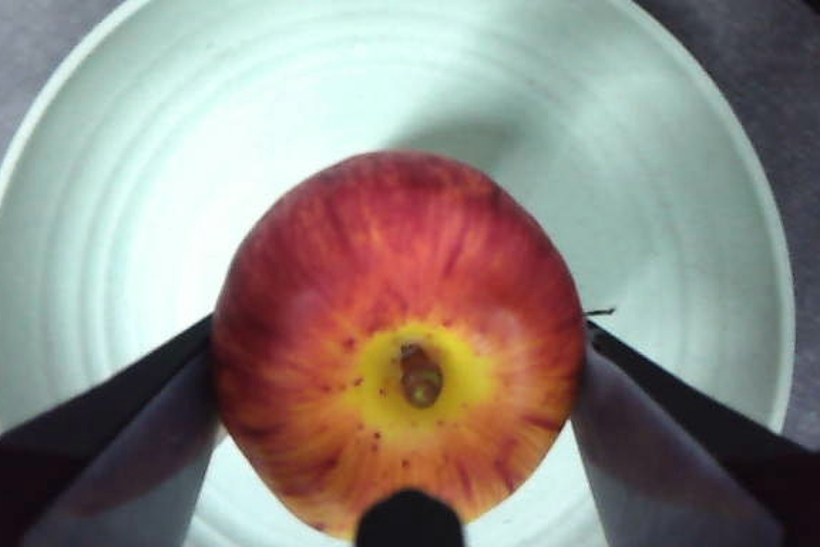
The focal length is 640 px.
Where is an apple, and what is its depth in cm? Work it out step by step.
Pixel: (399, 326)
Opposite edges: (262, 479), (527, 213)
Apparent size = √((527 − 262)² + (479 − 213)²) = 375 px
Real size ≈ 6.3 cm
Depth = focal length × real size / apparent size = 640 × 6.3 / 375 = 10.8 cm
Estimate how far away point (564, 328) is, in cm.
10.8
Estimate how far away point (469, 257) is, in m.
0.10
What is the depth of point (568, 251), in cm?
17.8
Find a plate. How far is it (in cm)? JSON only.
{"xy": [311, 44], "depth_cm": 17.3}
